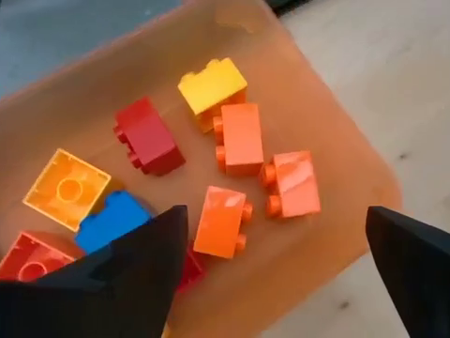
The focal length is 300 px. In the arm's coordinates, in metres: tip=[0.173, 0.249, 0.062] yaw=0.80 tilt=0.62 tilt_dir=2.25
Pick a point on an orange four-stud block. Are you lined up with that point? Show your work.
Orange four-stud block: at (220, 239)
Where the gripper would land, going straight down: (257, 236)
Error right in the image ≈ -0.020 m
Error up in the image ≈ -0.004 m
Image right, in the arm's axes = (cos(yaw), sin(yaw)) = (cos(0.80), sin(0.80)) = (0.697, 0.717)
Image up, in the arm's axes = (-sin(yaw), cos(yaw)) = (-0.717, 0.697)
Move = error right · image right + error up · image up = -0.020 · (0.697, 0.717) + (-0.004) · (-0.717, 0.697) = (-0.011, -0.017) m
New position = tip + move = (0.173, 0.249) + (-0.011, -0.017) = (0.162, 0.232) m
Length of the move = √((-0.011)² + (-0.017)²) = 0.02025 m
Lined up (within 0.02 m)? 0.02025 ≥ 0.02, so no
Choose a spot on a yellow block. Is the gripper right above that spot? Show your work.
Yellow block: at (212, 88)
Where the gripper would land, going straight down: (257, 236)
Error right in the image ≈ -0.027 m
Error up in the image ≈ 0.072 m
Image right, in the arm's axes = (cos(yaw), sin(yaw)) = (cos(0.80), sin(0.80)) = (0.697, 0.717)
Image up, in the arm's axes = (-sin(yaw), cos(yaw)) = (-0.717, 0.697)
Move = error right · image right + error up · image up = -0.027 · (0.697, 0.717) + 0.072 · (-0.717, 0.697) = (-0.070, 0.031) m
New position = tip + move = (0.173, 0.249) + (-0.070, 0.031) = (0.103, 0.280) m
Length of the move = √((-0.070)² + 0.031²) = 0.077 m
Lined up (within 0.02 m)? 0.077 ≥ 0.02, so no
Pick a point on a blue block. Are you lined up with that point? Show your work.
Blue block: at (106, 225)
Where the gripper would land, going straight down: (257, 236)
Error right in the image ≈ -0.074 m
Error up in the image ≈ 0.002 m
Image right, in the arm's axes = (cos(yaw), sin(yaw)) = (cos(0.80), sin(0.80)) = (0.697, 0.717)
Image up, in the arm's axes = (-sin(yaw), cos(yaw)) = (-0.717, 0.697)
Move = error right · image right + error up · image up = -0.074 · (0.697, 0.717) + 0.002 · (-0.717, 0.697) = (-0.053, -0.052) m
New position = tip + move = (0.173, 0.249) + (-0.053, -0.052) = (0.120, 0.197) m
Length of the move = √((-0.053)² + (-0.052)²) = 0.074 m
Lined up (within 0.02 m)? 0.074 ≥ 0.02, so no
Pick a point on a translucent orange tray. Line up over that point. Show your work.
Translucent orange tray: at (4, 141)
Where the gripper would land, going straight down: (257, 236)
Error right in the image ≈ -0.115 m
Error up in the image ≈ 0.036 m
Image right, in the arm's axes = (cos(yaw), sin(yaw)) = (cos(0.80), sin(0.80)) = (0.697, 0.717)
Image up, in the arm's axes = (-sin(yaw), cos(yaw)) = (-0.717, 0.697)
Move = error right · image right + error up · image up = -0.115 · (0.697, 0.717) + 0.036 · (-0.717, 0.697) = (-0.106, -0.057) m
New position = tip + move = (0.173, 0.249) + (-0.106, -0.057) = (0.067, 0.192) m
Length of the move = √((-0.106)² + (-0.057)²) = 0.120 m
Lined up already (within 0.02 m)? 0.120 ≥ 0.02, so no
